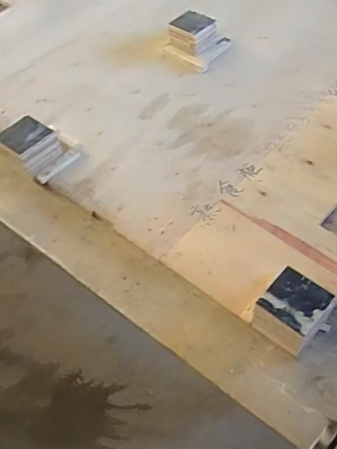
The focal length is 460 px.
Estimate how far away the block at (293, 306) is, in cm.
70.6
